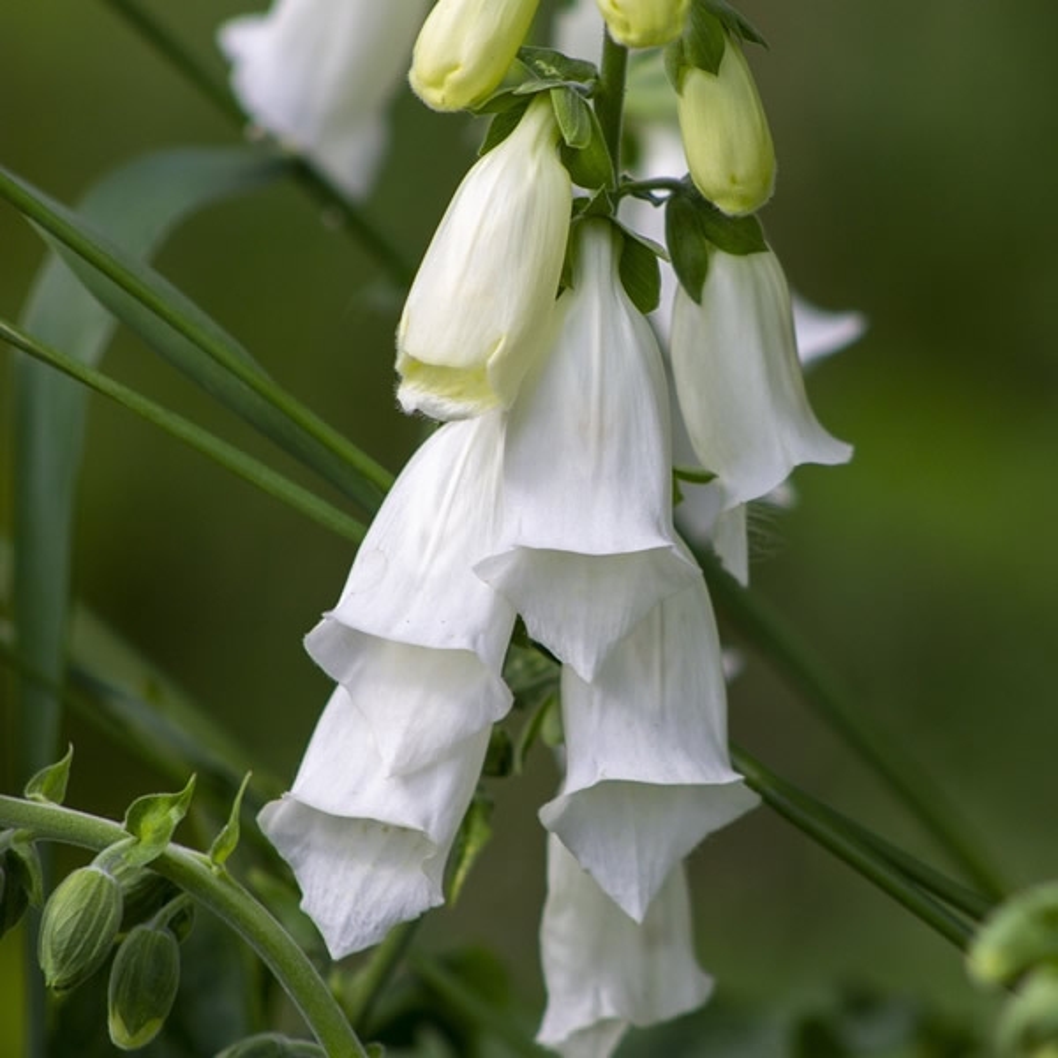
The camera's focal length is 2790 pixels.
the tiny green bud at x=80, y=928 ↔ the unopened flower bud at x=727, y=134 distance - 11.4 cm
the tiny green bud at x=80, y=928 length - 1.4 cm
the tiny green bud at x=80, y=928 real width - 0.8 cm
